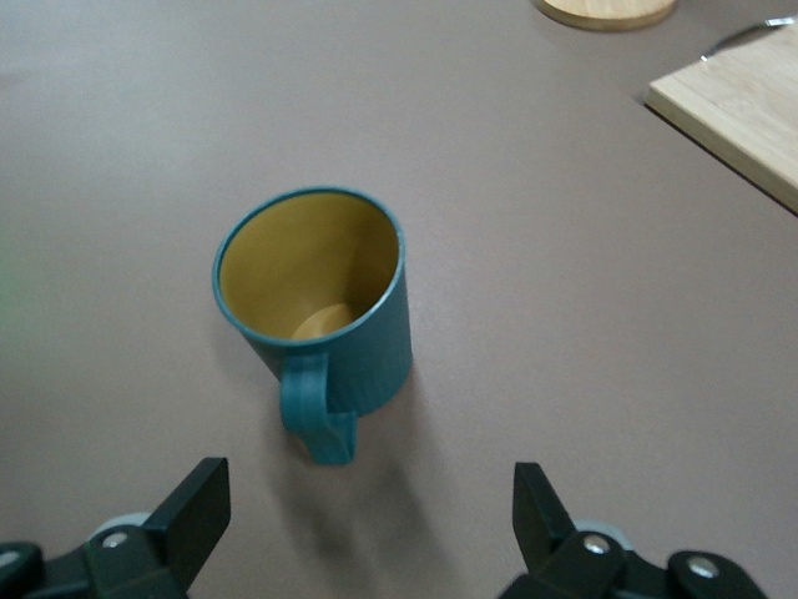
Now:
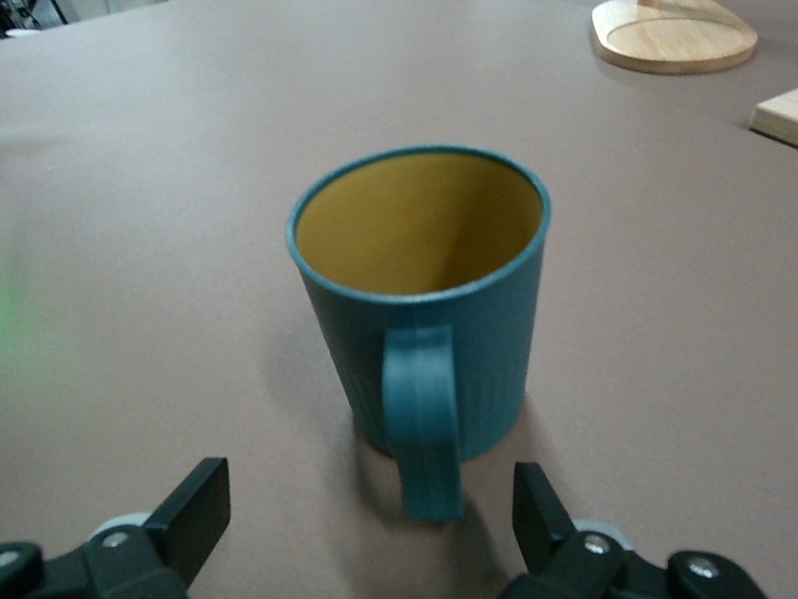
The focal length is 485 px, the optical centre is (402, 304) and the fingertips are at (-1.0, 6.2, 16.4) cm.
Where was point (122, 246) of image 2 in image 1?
[83, 209]
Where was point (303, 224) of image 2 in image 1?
[225, 264]
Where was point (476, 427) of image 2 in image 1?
[366, 397]
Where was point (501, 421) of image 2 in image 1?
[388, 388]
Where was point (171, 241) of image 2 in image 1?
[127, 206]
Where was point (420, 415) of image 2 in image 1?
[303, 419]
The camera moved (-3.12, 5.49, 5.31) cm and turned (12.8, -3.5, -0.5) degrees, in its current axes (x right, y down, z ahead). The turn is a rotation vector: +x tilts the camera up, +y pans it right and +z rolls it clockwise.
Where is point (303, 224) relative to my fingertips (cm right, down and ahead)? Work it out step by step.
In image 1: (225, 264)
Lens distortion: small
Without the rotation = (225, 264) rotated by (-12.8, 3.5, 0.5) degrees = (257, 371)
Shift in y = 371 − 224 = 147 px
Pixels from centre = 371 − 304 = 67 px
Depth = (focal length × move down − pixels from centre × move ahead) ÷ shift = (485 × 5.49 − 67 × 5.31) ÷ 147 = (2662.65 − 355.77) ÷ 147 = 2306.88 ÷ 147 = 15.7 cm
Right of the camera = (x − centre x) × depth ÷ focal length = (303 − 402) × 15.7 ÷ 485 = -3.2 cm
Down from the camera = (y − centre y) × depth ÷ focal length = (224 − 304) × 15.7 ÷ 485 = -2.6 cm
From the fingertips = (right, down, depth) − fingertips = (-3.2, -2.6, 15.7) − (-1.0, 6.2, 16.4) = (-2.2, -8.8, -0.7) cm
Would closing now pinch that exact spot? no
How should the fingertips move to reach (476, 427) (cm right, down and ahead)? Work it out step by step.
In image 1: (366, 397)
Lens distortion: small
Without the rotation = (366, 397) rotated by (-12.8, 3.5, 0.5) degrees = (393, 516)
Shift in y = 516 − 427 = 89 px
Pixels from centre = 516 − 304 = 212 px
Depth = (focal length × move down − pixels from centre × move ahead) ÷ shift = (485 × 5.49 − 212 × 5.31) ÷ 89 = (2662.65 − 1125.72) ÷ 89 = 1536.93 ÷ 89 = 17.3 cm
Right of the camera = (x − centre x) × depth ÷ focal length = (476 − 402) × 17.3 ÷ 485 = 2.6 cm
Down from the camera = (y − centre y) × depth ÷ focal length = (427 − 304) × 17.3 ÷ 485 = 4.4 cm
From the fingertips = (right, down, depth) − fingertips = (2.6, 4.4, 17.3) − (-1.0, 6.2, 16.4) = (3.6, -1.8, 0.9) cm
Would closing now pinch that exact spot? maybe
